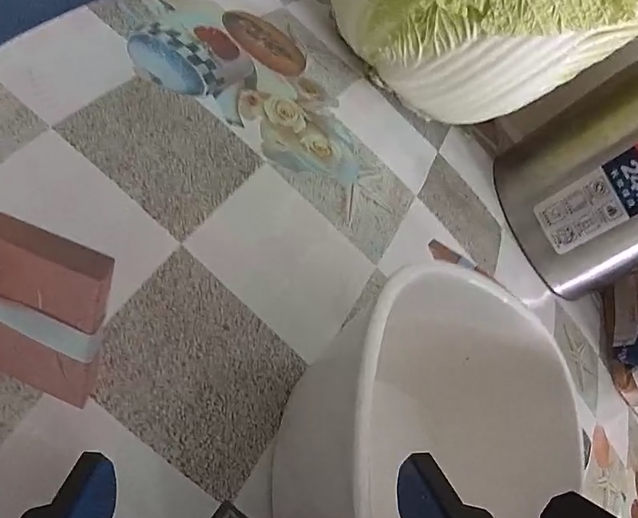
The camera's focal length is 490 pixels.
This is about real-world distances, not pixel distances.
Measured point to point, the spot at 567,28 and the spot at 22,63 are 24.4 cm apart.
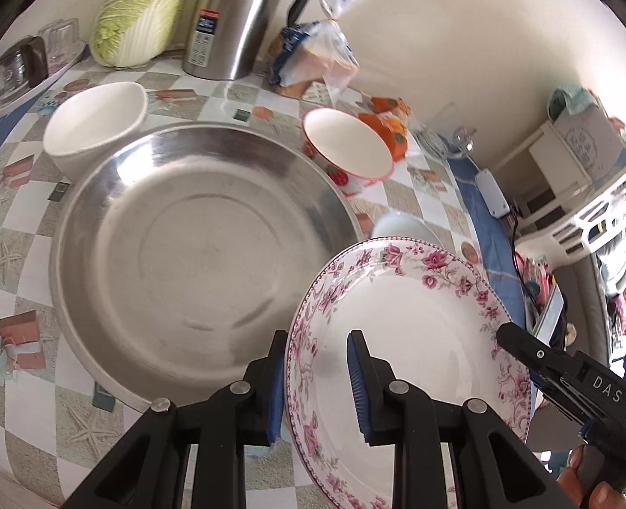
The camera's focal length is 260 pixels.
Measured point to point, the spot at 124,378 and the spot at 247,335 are 8.9 cm apart.
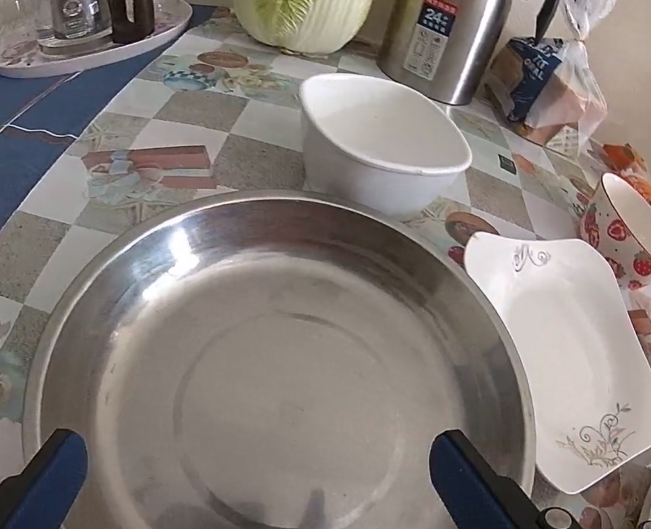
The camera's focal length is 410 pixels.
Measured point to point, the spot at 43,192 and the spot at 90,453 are 18.0 cm apart.
